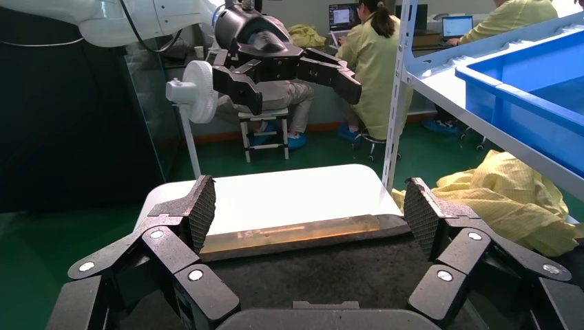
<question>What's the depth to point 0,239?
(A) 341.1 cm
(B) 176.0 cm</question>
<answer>(B)</answer>
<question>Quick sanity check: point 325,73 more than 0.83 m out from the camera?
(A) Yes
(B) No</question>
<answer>(B)</answer>
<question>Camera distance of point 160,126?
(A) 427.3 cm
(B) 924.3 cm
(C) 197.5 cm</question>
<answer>(C)</answer>
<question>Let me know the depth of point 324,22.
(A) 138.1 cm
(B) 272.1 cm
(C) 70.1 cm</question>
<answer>(B)</answer>
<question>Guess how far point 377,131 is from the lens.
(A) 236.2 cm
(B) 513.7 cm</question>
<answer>(A)</answer>
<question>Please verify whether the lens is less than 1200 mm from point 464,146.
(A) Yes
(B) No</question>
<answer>(B)</answer>
